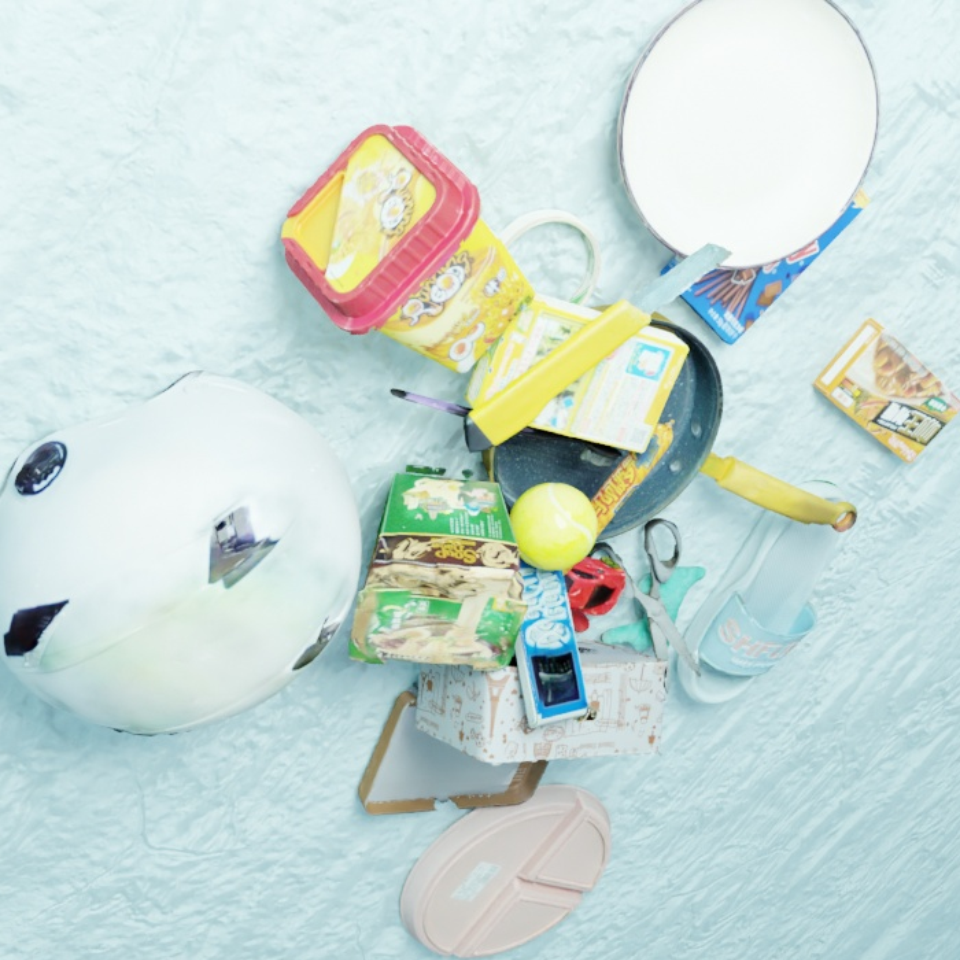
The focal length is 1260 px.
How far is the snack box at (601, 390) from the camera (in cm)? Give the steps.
Edges: (480, 361), (662, 412)
Actual size ≈ 13.3 cm
Size in the image = √((662 − 480)² + (412 − 361)²) = 189 px
Distance from the camera = focal length × actual size / size in the image = 1260 × 13.3 / 189 = 88.7 cm
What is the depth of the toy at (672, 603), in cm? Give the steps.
Edges: (600, 641), (705, 569)
Actual size ≈ 11.4 cm
Size in the image = √((705 − 600)² + (641 − 569)²) = 127 px
Distance from the camera = focal length × actual size / size in the image = 1260 × 11.4 / 127 = 113.1 cm
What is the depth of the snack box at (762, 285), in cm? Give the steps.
Edges: (710, 328), (863, 191)
Actual size ≈ 15.5 cm
Size in the image = √((863 − 710)² + (328 − 191)²) = 205 px
Distance from the camera = focal length × actual size / size in the image = 1260 × 15.5 / 205 = 95.3 cm
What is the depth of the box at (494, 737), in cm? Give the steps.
Edges: (375, 749), (664, 706)
Actual size ≈ 24.8 cm
Size in the image = √((664 − 375)² + (749 − 706)²) = 292 px
Distance from the camera = focal length × actual size / size in the image = 1260 × 24.8 / 292 = 107.0 cm
